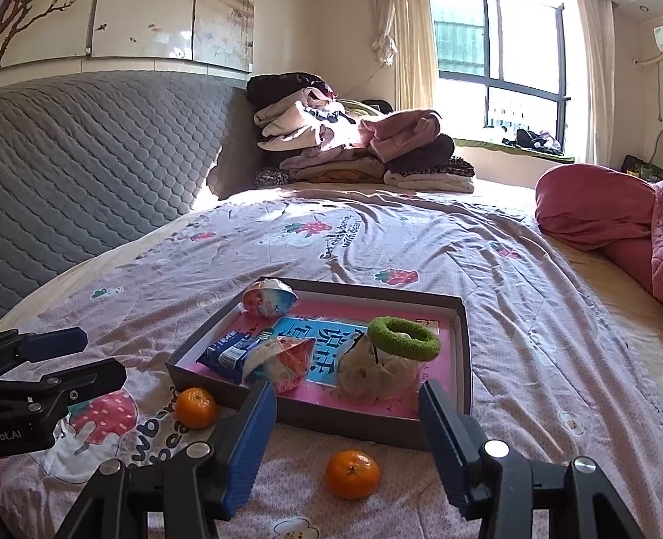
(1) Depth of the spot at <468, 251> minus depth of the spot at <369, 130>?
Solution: -26.5 inches
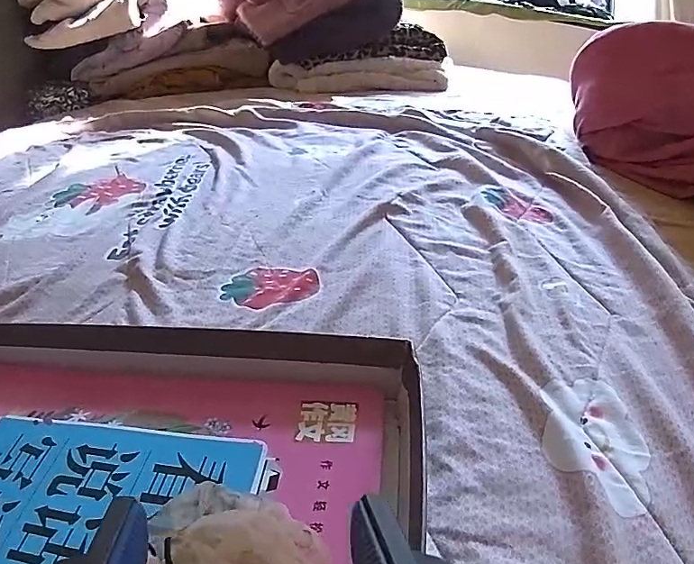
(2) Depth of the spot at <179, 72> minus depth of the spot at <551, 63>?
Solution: -55.2 inches
